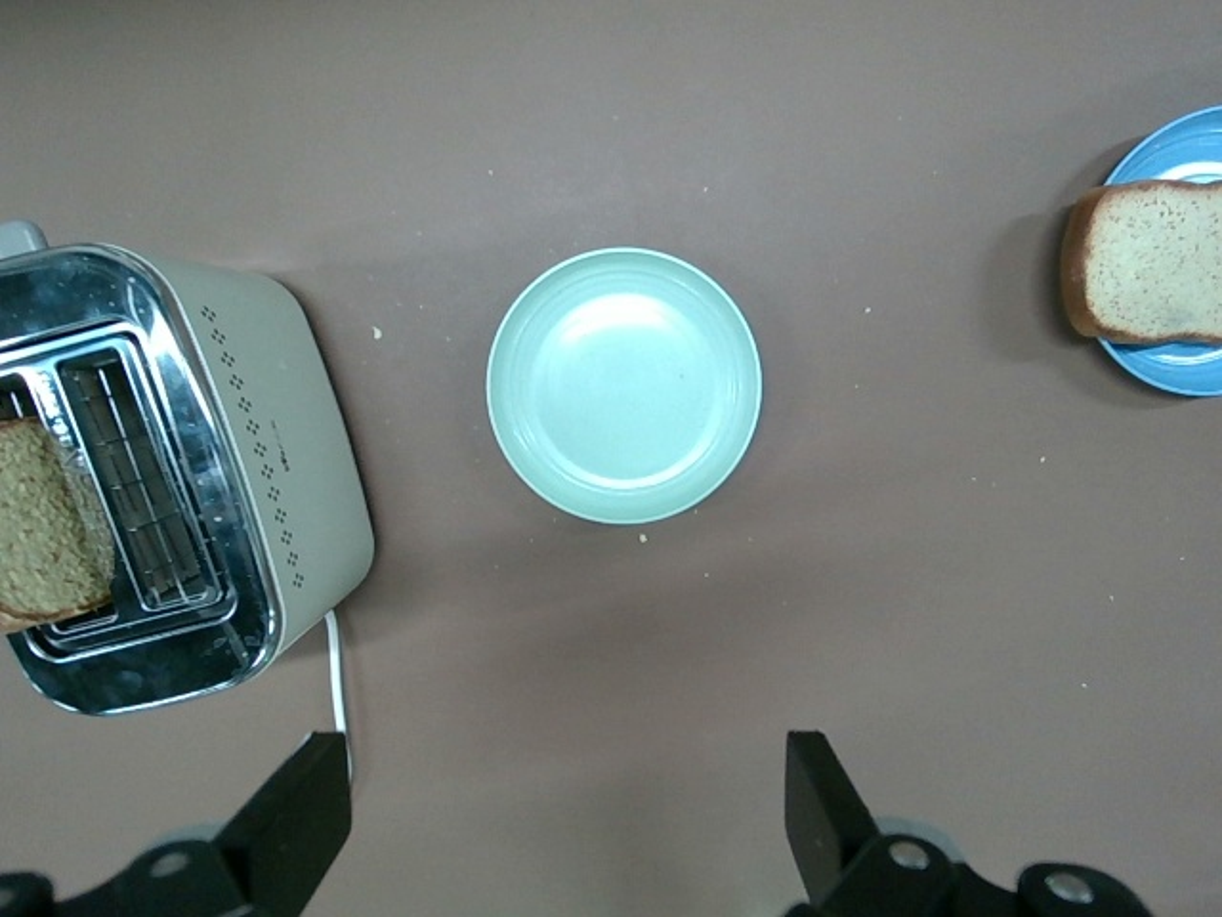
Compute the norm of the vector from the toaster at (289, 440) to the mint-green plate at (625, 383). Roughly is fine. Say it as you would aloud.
two hundred thirty-three millimetres

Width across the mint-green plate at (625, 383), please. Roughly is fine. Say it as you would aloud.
one hundred ninety-seven millimetres

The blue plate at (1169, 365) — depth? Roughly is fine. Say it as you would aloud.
five hundred thirty-four millimetres

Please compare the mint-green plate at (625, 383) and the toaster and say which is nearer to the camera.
the toaster

